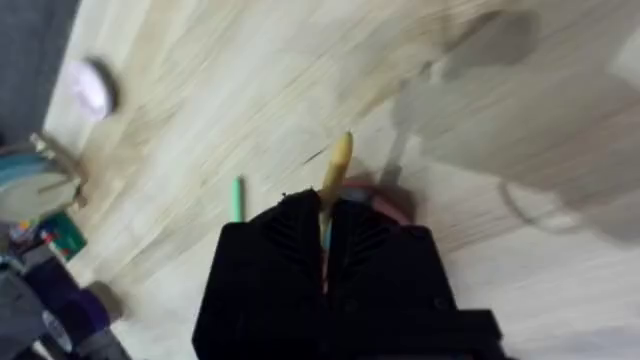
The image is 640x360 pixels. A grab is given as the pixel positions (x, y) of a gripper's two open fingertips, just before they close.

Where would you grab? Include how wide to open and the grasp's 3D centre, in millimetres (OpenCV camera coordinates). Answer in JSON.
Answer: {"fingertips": [[83, 54], [110, 121]], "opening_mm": 90, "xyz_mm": [-303, -114, 487]}

